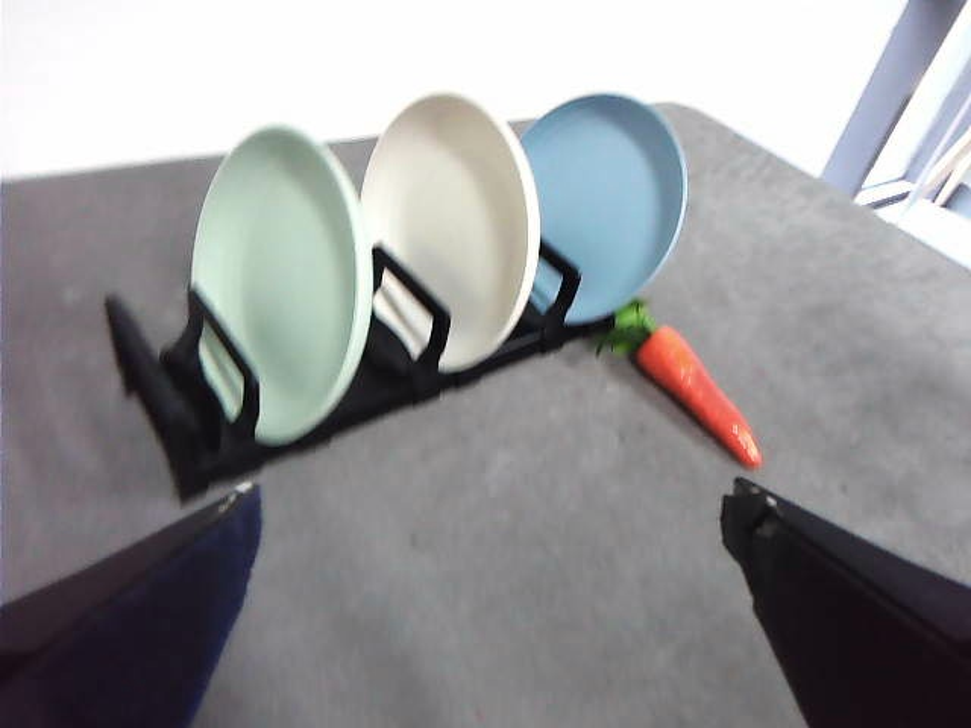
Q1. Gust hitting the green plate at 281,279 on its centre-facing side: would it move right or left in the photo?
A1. Left

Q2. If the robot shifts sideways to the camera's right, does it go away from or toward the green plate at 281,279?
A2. Away from

